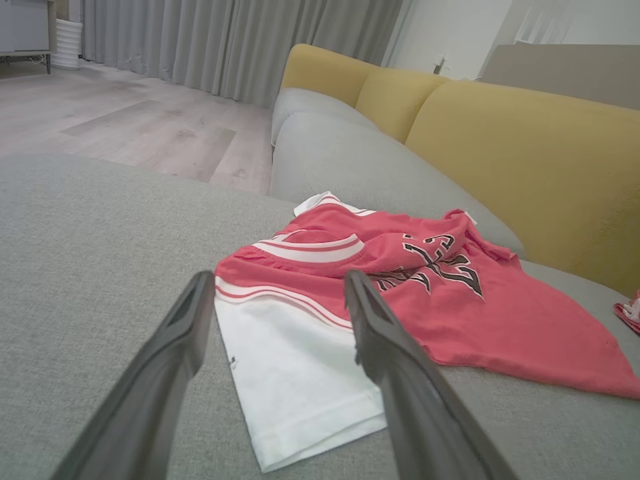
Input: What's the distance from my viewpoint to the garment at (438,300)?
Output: 31.9 cm
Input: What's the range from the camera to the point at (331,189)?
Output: 69.4 cm
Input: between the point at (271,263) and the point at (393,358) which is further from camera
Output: The point at (271,263)
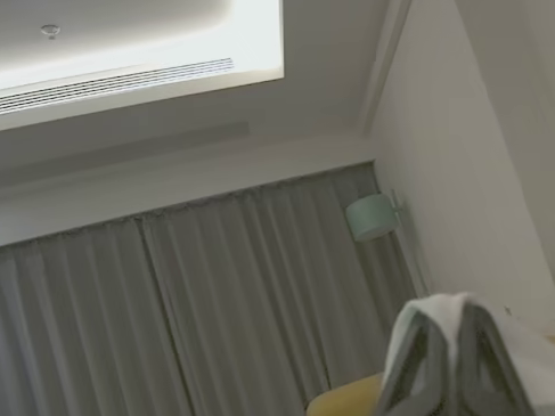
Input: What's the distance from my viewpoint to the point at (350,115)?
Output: 380.6 cm
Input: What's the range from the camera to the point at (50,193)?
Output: 391.6 cm
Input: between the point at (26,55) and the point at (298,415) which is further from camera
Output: The point at (298,415)
